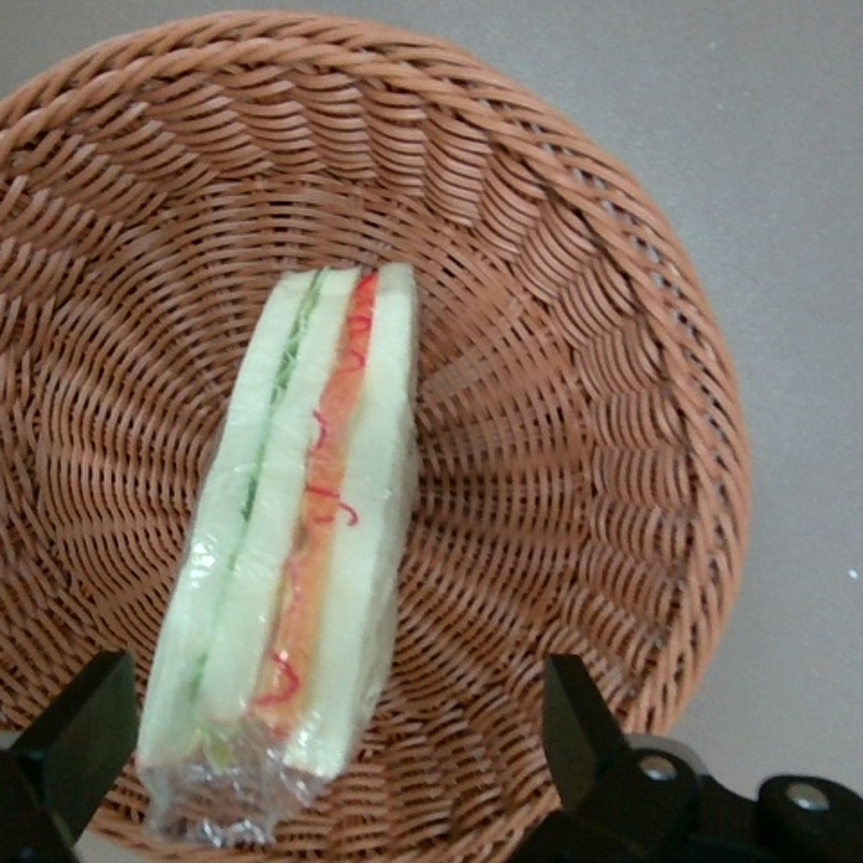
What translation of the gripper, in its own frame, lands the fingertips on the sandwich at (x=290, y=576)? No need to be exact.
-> 0.01 metres left, 0.02 metres up, 0.01 metres forward.
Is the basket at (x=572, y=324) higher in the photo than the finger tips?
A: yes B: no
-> A
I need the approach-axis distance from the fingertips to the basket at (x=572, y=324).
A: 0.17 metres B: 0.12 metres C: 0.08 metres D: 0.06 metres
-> C
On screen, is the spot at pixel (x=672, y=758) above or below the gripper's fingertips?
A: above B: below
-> B
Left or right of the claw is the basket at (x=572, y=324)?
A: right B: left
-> A
